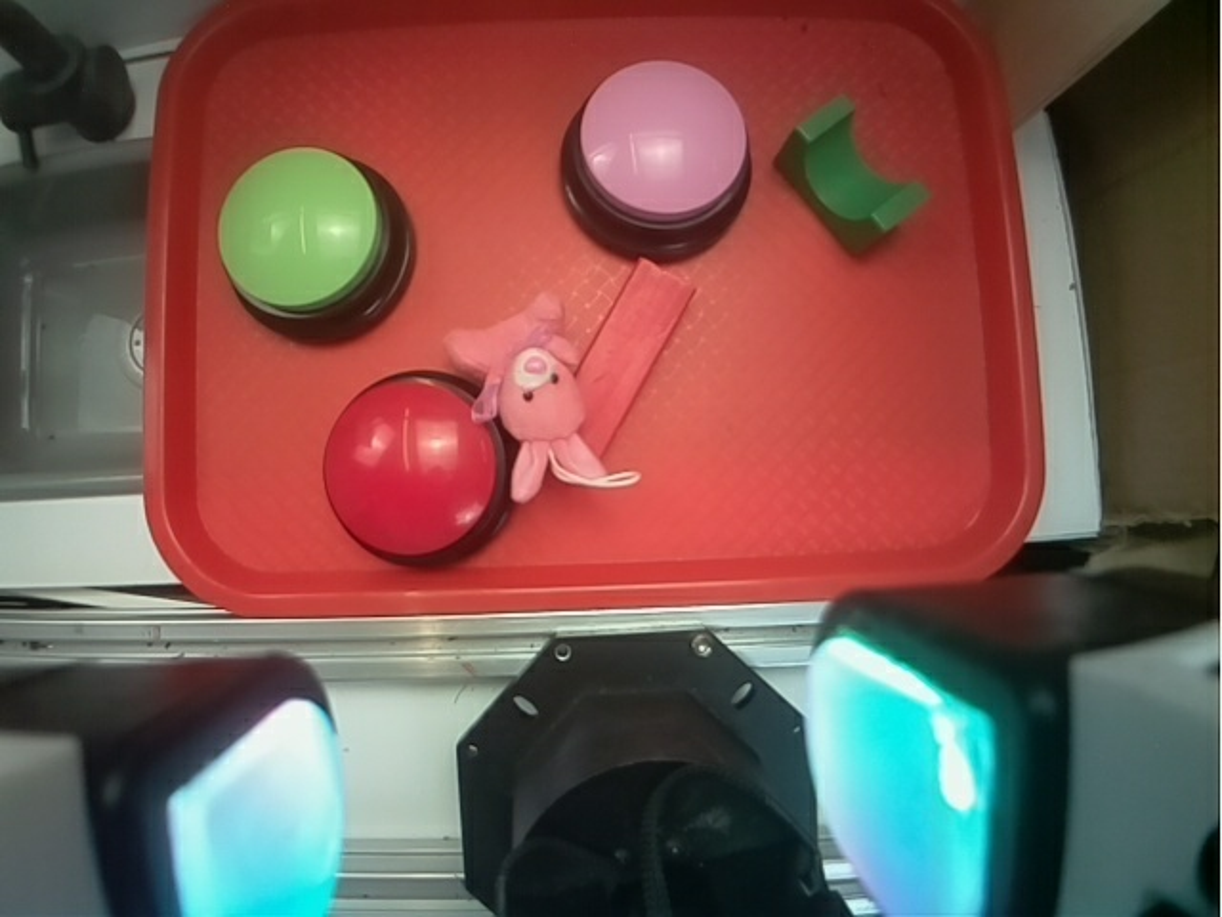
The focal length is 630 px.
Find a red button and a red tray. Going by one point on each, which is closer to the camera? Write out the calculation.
Red button: pixel (413, 463), depth ≈ 25.0 cm
Red tray: pixel (842, 478), depth ≈ 28.8 cm
Depths: 25.0 < 28.8
Answer: red button
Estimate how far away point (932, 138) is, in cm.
29.7
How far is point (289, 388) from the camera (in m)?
0.284
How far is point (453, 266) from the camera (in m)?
0.288
